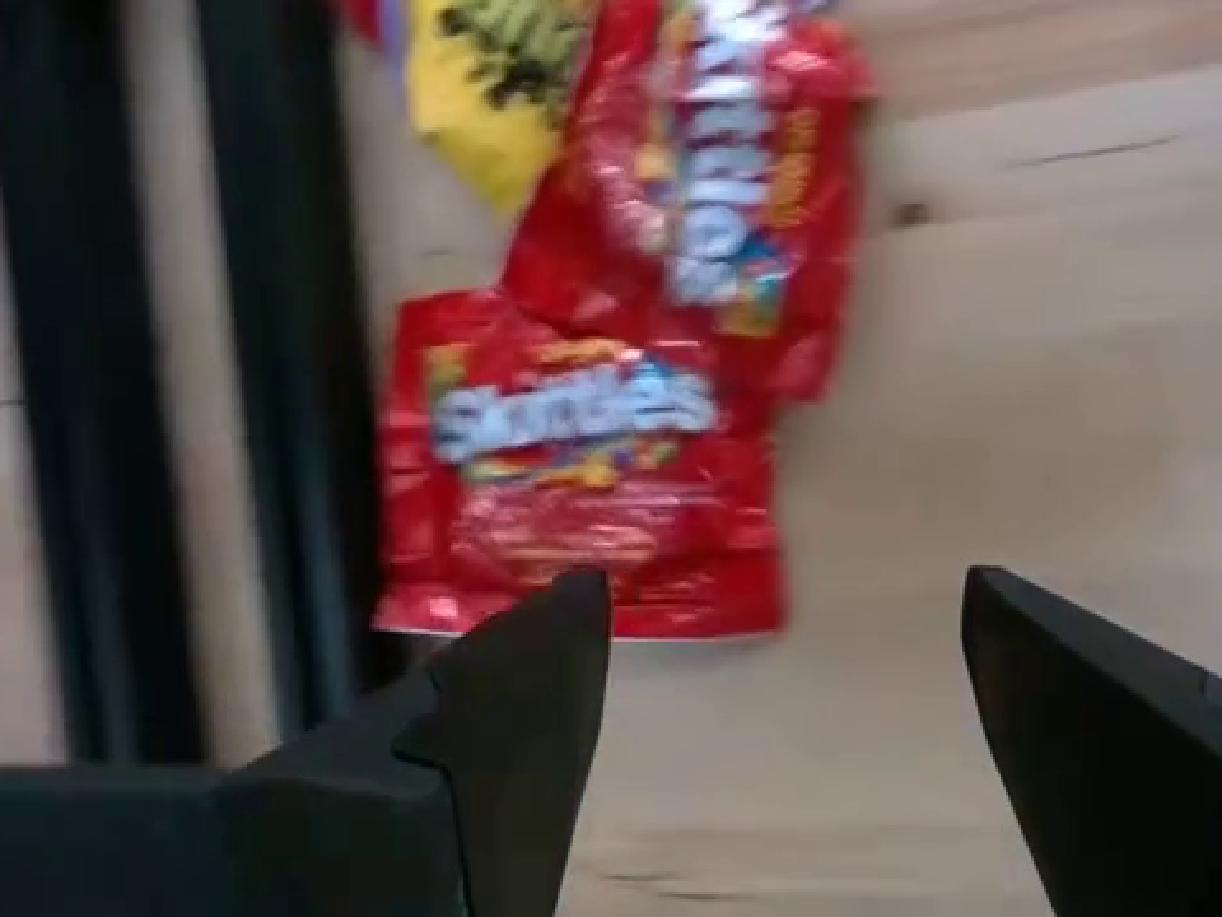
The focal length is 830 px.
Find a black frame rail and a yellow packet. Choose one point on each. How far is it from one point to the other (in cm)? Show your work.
Black frame rail: at (283, 357), depth ~ 16.7 cm
Yellow packet: at (500, 75), depth ~ 14.6 cm
Offset in the image plane ~ 6.9 cm
Depth offset = 16.7 - 14.6 = 2.1 cm
Total distance = sqrt(offset in the image plane**2 + depth offset**2) = sqrt(6.9**2 + 2.1**2) = 7.2 cm
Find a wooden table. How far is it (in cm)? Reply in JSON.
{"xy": [1174, 332], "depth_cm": 14.5}
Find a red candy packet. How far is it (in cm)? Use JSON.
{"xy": [579, 485], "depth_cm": 15.2}
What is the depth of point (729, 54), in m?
0.136
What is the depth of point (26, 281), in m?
0.171
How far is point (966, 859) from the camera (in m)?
0.155
